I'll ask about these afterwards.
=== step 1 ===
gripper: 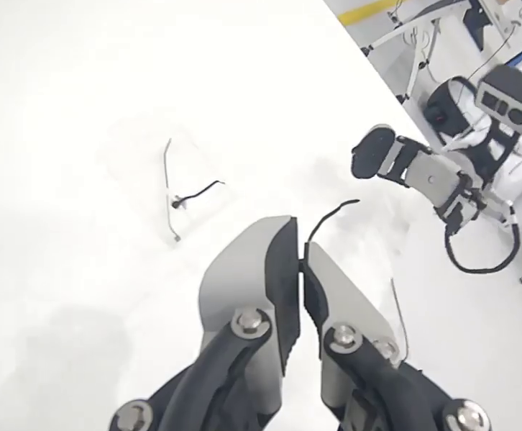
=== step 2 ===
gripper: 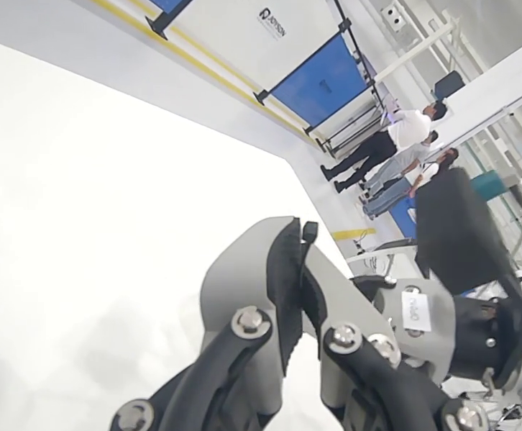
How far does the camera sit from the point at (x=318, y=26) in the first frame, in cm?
61.8
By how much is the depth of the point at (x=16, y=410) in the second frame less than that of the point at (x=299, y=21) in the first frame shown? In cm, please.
39.4
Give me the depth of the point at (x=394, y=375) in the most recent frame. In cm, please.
7.0
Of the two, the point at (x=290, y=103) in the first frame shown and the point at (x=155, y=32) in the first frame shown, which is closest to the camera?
point at (x=155, y=32) in the first frame shown
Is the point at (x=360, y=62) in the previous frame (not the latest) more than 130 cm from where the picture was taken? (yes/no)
No
